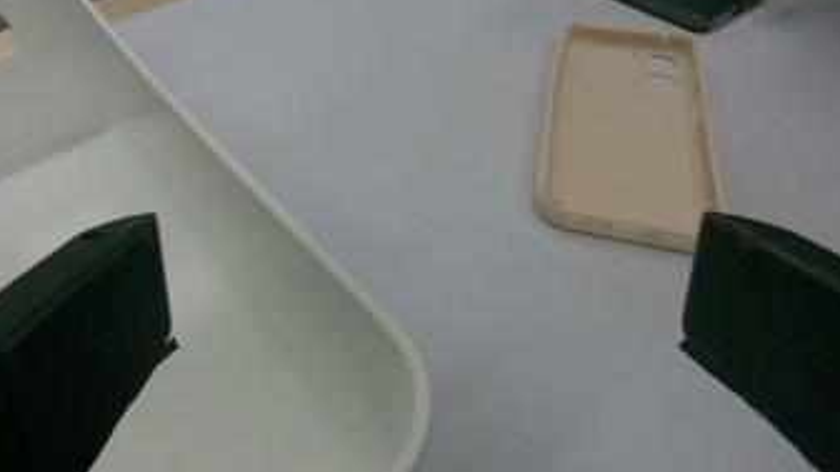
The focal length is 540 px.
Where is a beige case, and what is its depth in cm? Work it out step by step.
Position in the image: (631, 186)
Edges: (542, 128), (714, 146)
Size in the image = √((714 - 542)² + (146 - 128)²) = 173 px
Actual size ≈ 8.6 cm
Depth = focal length · actual size / size in the image = 540 · 8.6 / 173 = 26.8 cm
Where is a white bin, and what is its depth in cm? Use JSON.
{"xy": [33, 146], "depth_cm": 27.5}
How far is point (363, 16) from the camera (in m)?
0.382
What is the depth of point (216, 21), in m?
0.384
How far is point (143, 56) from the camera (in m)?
0.354
